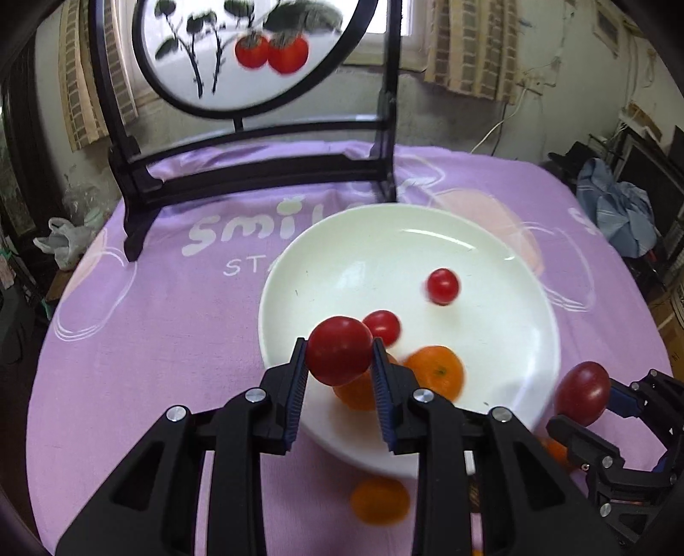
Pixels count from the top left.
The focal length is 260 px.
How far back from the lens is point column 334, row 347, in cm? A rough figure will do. Estimated at 10 cm.
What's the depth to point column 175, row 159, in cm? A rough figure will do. 39 cm, roughly.
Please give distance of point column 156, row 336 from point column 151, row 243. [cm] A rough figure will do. Around 16 cm, point to point.
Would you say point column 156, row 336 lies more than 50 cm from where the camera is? no
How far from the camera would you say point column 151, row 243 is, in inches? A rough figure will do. Point column 151, row 243 sits about 11 in away.
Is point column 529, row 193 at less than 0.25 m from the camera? no
